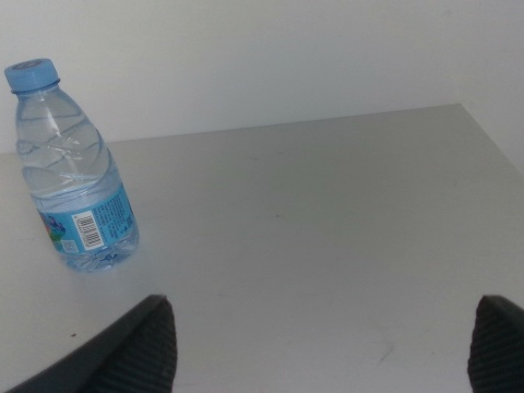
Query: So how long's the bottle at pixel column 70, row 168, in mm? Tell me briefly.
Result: 165 mm end to end.
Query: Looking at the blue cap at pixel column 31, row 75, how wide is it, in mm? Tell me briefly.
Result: Somewhere near 30 mm.
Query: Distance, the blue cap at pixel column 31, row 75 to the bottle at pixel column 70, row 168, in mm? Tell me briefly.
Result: Somewhere around 67 mm.
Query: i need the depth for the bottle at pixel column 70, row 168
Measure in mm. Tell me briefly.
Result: Depth: 357 mm.
